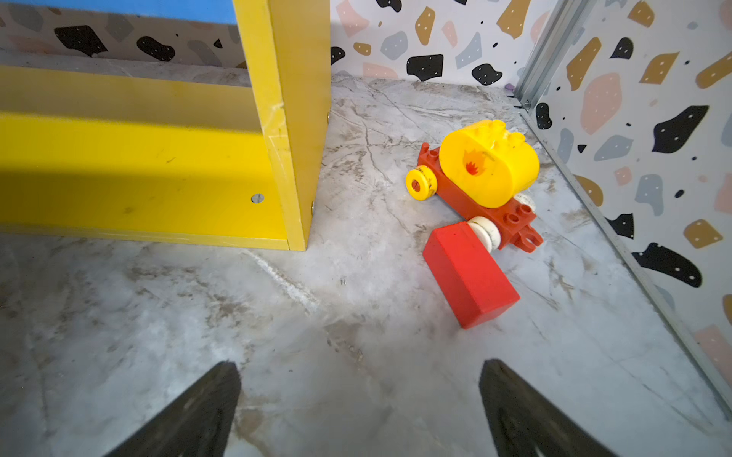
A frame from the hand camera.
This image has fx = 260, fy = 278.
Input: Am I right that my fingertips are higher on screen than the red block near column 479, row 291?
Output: No.
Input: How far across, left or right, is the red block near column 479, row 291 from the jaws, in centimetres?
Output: 6.9 cm right or so.
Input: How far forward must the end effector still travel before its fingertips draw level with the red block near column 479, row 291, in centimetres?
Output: Approx. 5.8 cm.
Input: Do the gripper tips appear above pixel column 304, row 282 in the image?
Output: No.
